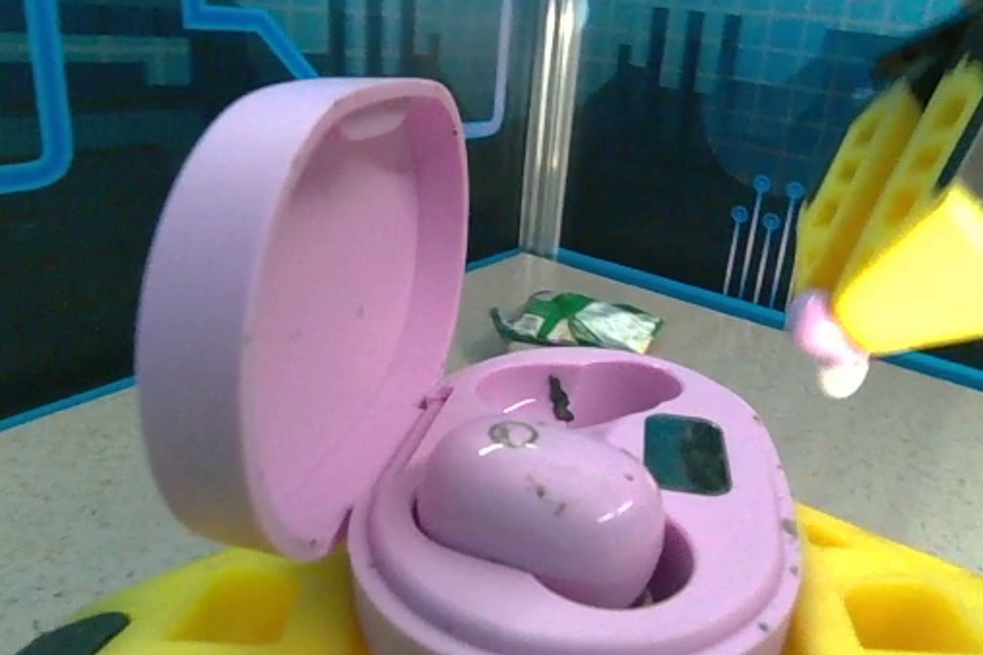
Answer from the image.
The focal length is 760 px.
### What width must the gripper clear to close on the seated earbud at pixel 553,502?
1.2 centimeters.

### How long is the seated earbud at pixel 553,502 from one end to the other?
2.0 centimeters.

### Please report the distance between the lens and the lilac charging case at pixel 299,309.
7.0 centimeters.

### Roughly how far is the lilac charging case at pixel 299,309 from the seated earbud at pixel 553,502 in the actual scene?
3.0 centimeters.

